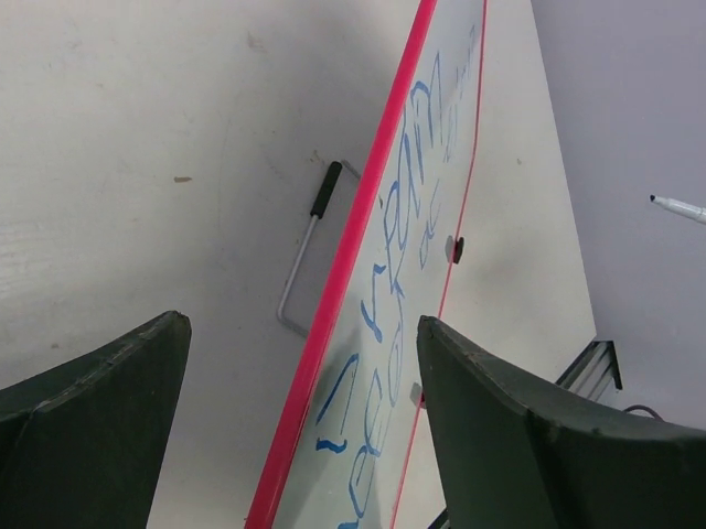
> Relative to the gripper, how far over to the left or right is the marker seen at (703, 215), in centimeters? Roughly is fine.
right: 26
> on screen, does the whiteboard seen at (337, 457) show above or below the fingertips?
below
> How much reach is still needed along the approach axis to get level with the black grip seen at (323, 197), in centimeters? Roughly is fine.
21
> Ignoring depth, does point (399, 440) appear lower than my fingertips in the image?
yes
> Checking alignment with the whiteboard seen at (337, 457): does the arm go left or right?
right
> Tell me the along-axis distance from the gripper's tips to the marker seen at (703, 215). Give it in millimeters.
149
